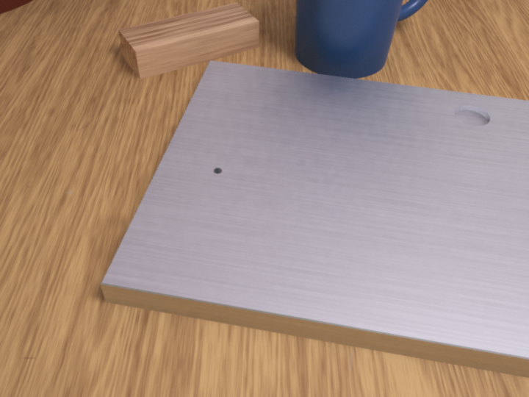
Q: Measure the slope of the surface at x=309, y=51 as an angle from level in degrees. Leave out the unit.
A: 87
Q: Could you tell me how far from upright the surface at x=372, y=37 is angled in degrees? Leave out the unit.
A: 3
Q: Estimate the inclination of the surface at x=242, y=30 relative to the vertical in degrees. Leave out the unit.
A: 0
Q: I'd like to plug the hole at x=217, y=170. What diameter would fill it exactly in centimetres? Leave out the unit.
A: 0.4
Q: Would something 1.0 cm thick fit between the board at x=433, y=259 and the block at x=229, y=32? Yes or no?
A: Yes
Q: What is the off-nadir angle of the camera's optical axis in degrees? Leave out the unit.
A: 45
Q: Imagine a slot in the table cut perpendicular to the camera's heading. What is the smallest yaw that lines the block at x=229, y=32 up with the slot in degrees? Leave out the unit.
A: 31
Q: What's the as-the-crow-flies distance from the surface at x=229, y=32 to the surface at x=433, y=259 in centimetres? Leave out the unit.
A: 21.0
